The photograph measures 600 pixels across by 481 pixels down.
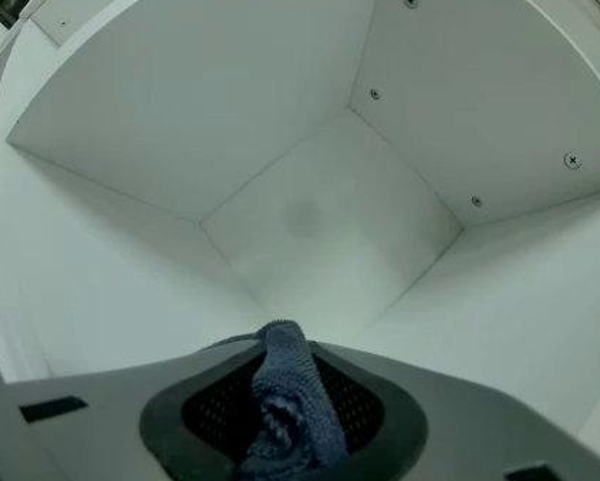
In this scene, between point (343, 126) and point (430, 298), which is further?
point (343, 126)

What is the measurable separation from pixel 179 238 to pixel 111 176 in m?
0.091

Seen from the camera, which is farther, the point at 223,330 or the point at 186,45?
the point at 223,330

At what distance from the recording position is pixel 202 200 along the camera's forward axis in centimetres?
24.8

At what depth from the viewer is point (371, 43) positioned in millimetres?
182

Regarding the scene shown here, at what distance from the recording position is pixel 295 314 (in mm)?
274

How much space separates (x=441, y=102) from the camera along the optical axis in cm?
17.6

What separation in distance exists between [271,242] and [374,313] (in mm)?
165

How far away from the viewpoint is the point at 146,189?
6.42 inches

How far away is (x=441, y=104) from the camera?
0.178 metres

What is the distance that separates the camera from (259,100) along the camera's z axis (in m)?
0.175

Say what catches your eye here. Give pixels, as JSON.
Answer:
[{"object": "blue cloth", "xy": [289, 416]}]

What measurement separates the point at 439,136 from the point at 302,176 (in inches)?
7.01

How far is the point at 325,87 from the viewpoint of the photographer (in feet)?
0.729

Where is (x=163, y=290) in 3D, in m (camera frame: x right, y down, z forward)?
(-0.094, 0.035, 0.133)

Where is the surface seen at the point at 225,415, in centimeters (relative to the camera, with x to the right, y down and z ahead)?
(-2.6, 6.2, 6.3)

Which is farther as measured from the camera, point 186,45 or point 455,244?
point 455,244

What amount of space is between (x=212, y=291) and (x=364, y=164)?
252mm
